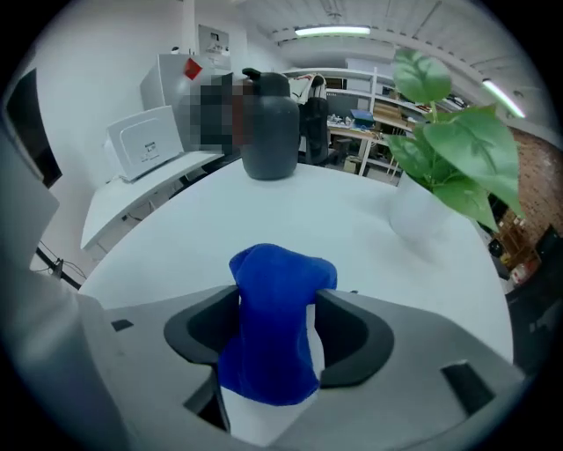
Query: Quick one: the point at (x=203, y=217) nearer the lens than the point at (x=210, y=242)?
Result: No
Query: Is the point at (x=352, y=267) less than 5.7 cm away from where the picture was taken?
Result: No
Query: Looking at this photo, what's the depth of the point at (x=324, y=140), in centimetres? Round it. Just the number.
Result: 110
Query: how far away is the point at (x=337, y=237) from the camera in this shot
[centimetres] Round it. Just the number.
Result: 17
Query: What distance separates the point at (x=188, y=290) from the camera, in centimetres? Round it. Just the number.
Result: 12
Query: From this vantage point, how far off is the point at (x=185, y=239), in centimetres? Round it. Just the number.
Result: 18
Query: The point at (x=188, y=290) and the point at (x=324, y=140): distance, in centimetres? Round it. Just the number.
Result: 141
